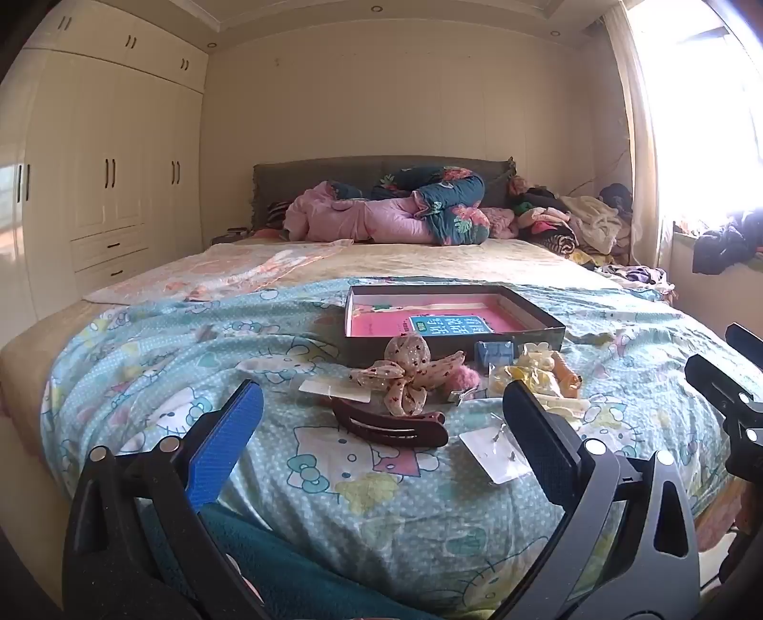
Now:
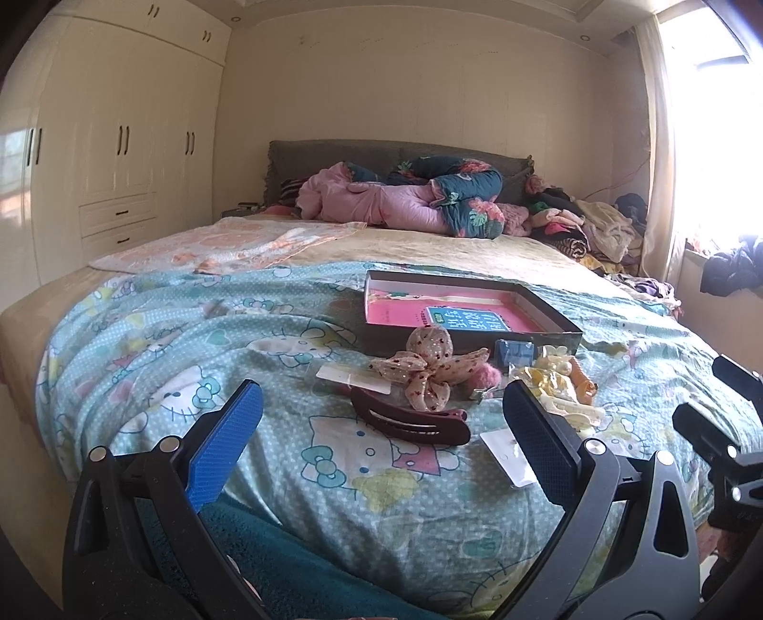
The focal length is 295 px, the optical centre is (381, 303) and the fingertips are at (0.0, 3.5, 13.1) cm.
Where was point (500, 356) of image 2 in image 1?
[479, 357]
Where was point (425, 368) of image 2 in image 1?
[403, 375]
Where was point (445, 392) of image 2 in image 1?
[421, 397]
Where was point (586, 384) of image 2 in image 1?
[569, 377]
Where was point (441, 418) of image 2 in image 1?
[417, 421]
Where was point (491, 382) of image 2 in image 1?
[469, 384]
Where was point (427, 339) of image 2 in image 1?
[404, 347]
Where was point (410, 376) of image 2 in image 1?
[389, 384]
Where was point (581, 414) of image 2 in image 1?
[563, 408]
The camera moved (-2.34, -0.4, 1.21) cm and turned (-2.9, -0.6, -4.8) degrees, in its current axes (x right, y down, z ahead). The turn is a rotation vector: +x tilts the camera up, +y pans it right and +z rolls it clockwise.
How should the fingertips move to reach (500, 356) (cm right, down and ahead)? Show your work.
Same point in image 1: (479, 357)
Lens distortion: too large to triangulate
Estimated depth ~ 31.2 cm
Right of the camera ~ 13.5 cm
Down from the camera ~ 6.0 cm
Offset = (right, down, depth) - fingertips = (13.5, 6.0, 31.2) - (0.0, 3.5, 13.1) = (13.5, 2.5, 18.1) cm
Between the fingers? no
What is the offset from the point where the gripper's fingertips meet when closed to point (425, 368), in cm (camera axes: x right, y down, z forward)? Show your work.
Same point in image 1: (403, 375)
Lens distortion: small
Corrected for the turn = (403, 375) rotated by (2.9, 0.6, 4.8) degrees = (400, 361)
Parallax in x = 400 - 425 = -25 px
Pixels from centre = 400 - 381 = 19 px
Depth = (focal length * move right - pixels from centre * move ahead) / parallax = (295 * (-2.34) - 19 * 1.21) / (-25) = (-690.3 - 22.99) / (-25) = -713.29 / (-25) = 28.5 cm
Right of the camera ~ 4.4 cm
Down from the camera ~ 6.4 cm
Offset = (right, down, depth) - fingertips = (4.4, 6.4, 28.5) - (0.0, 3.5, 13.1) = (4.4, 2.9, 15.4) cm
Between the fingers? no
